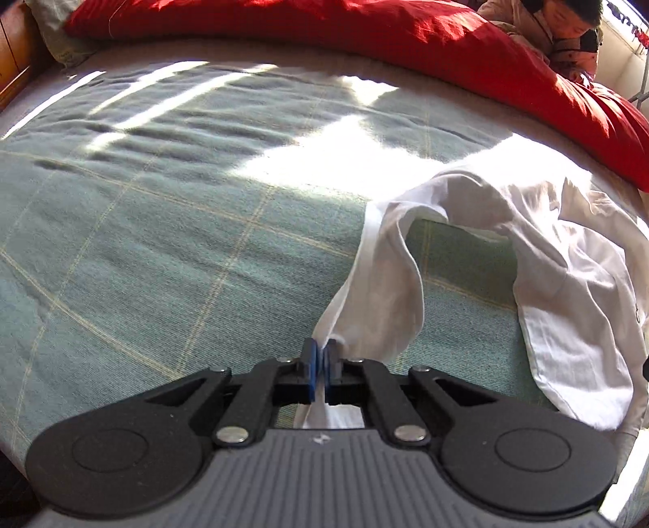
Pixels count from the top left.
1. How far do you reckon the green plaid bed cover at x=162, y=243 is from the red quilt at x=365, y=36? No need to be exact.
approximately 49 centimetres
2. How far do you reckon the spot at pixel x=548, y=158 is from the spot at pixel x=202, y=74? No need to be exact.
approximately 61 centimetres
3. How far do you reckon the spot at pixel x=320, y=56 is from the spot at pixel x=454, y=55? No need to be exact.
approximately 25 centimetres
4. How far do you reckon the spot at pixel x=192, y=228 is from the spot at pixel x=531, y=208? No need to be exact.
approximately 33 centimetres
